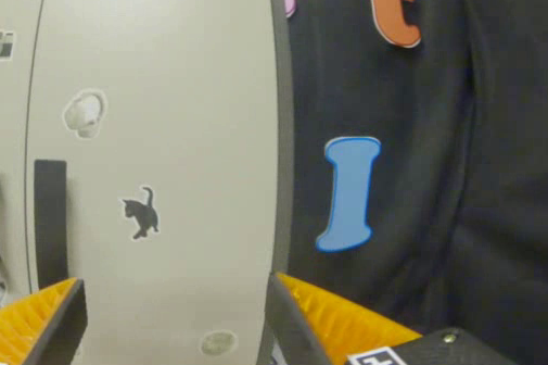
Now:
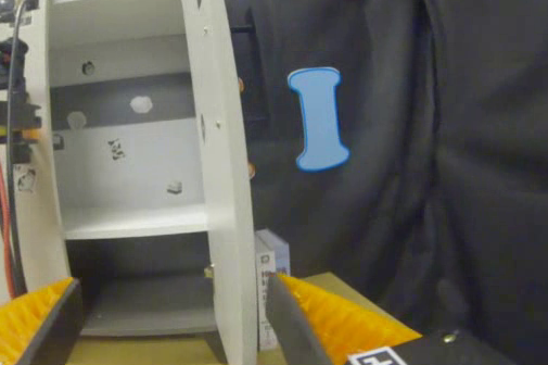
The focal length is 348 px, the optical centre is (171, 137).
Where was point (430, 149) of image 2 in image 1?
[449, 229]
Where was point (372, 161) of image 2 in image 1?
[392, 241]
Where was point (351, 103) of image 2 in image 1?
[384, 179]
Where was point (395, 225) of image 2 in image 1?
[396, 303]
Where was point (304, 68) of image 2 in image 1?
[344, 137]
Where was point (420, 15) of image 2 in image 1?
[468, 82]
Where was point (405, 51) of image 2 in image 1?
[448, 122]
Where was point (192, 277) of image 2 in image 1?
hidden
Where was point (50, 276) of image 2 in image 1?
out of view
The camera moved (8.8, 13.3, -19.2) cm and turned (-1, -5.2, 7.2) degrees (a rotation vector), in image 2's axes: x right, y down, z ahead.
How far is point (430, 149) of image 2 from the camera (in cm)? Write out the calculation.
Match in image 1: (449, 229)
Lens distortion: too large to triangulate
Depth ≈ 82.4 cm
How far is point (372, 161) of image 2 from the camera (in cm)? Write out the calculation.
Match in image 1: (392, 241)
Lens distortion: too large to triangulate
Depth ≈ 86.2 cm
